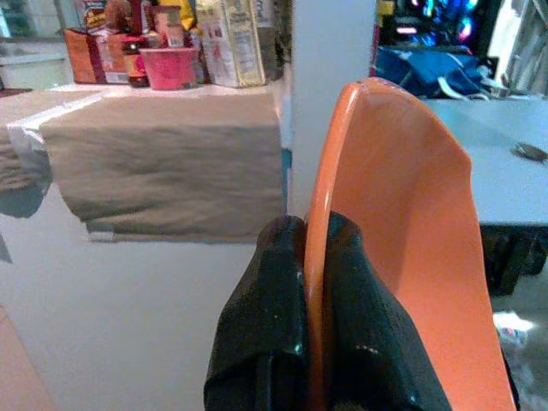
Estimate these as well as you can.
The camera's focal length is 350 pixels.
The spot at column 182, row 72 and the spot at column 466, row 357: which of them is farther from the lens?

The spot at column 182, row 72.

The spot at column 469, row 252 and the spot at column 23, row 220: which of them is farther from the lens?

The spot at column 23, row 220.

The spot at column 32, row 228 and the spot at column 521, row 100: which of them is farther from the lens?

The spot at column 521, row 100.

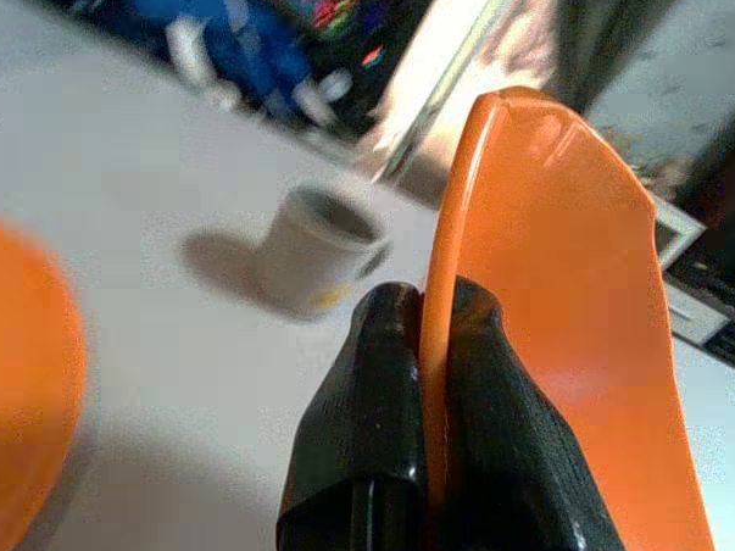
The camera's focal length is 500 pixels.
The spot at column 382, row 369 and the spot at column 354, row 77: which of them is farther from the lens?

The spot at column 354, row 77.

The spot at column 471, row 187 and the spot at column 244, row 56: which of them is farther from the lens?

The spot at column 244, row 56.

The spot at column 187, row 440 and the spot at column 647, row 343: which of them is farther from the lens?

The spot at column 187, row 440.

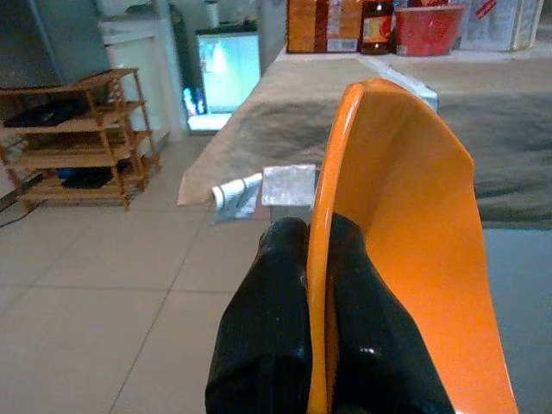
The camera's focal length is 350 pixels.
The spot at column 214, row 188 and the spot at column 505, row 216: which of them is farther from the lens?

The spot at column 505, row 216.

